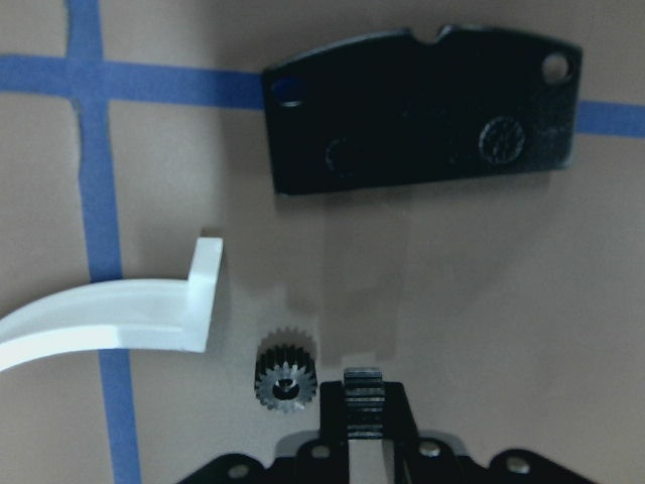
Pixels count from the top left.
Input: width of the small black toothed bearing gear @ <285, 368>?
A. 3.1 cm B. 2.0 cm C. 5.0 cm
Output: B
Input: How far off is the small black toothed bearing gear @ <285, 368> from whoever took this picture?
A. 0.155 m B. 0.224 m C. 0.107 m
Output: A
